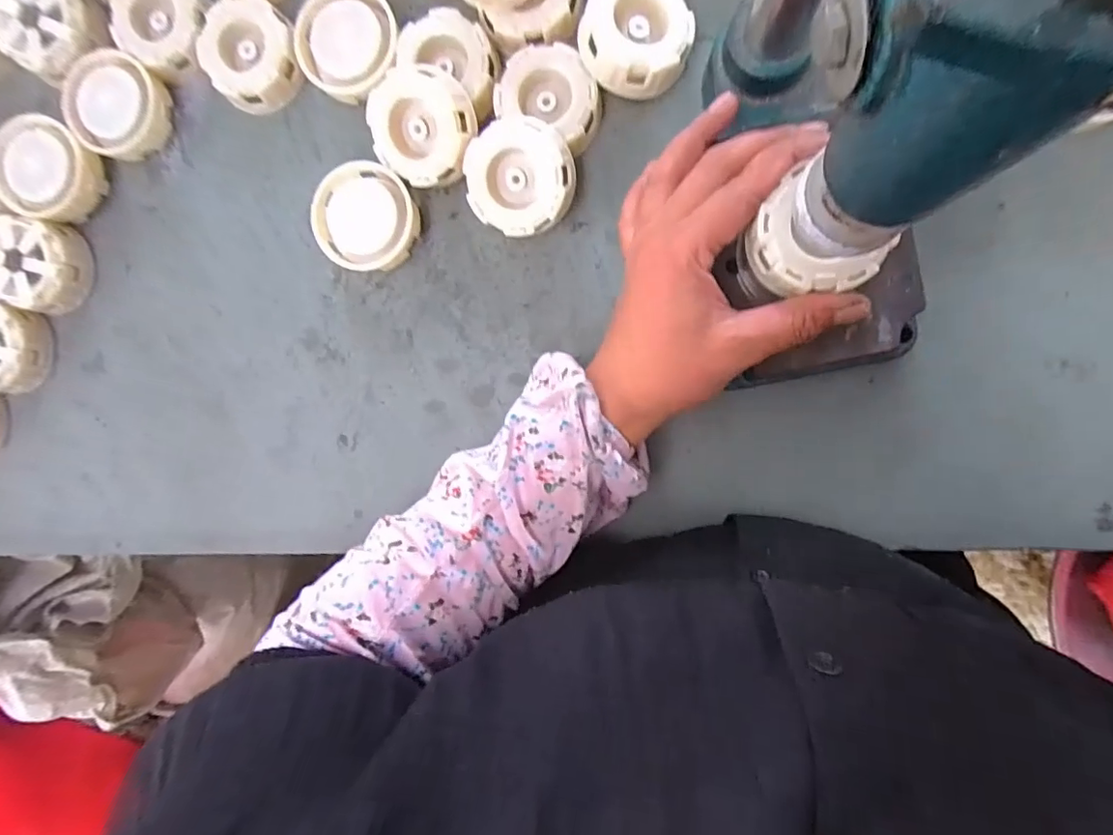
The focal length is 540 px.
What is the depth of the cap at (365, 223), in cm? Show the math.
Edges: (310, 215), (421, 216)
Real size ≈ 7.0 cm
Size in the image = √((421 - 310)² + (216 - 215)²) = 111 px
Depth = focal length × real size / size in the image = 540 × 7.0 / 111 = 34.1 cm
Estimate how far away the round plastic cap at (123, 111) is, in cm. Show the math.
Edges: (114, 48), (114, 159)
Real size ≈ 7.4 cm
Size in the image = 159 - 48 = 111 px
Depth = focal length × real size / size in the image = 540 × 7.4 / 111 = 36.0 cm
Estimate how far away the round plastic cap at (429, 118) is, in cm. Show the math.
Edges: (422, 65), (422, 188)
Real size ≈ 7.3 cm
Size in the image = 188 - 65 = 123 px
Depth = focal length × real size / size in the image = 540 × 7.3 / 123 = 32.0 cm
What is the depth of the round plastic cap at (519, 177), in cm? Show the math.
Edges: (519, 116), (519, 237)
Real size ≈ 7.2 cm
Size in the image = 237 - 116 = 121 px
Depth = focal length × real size / size in the image = 540 × 7.2 / 121 = 32.1 cm
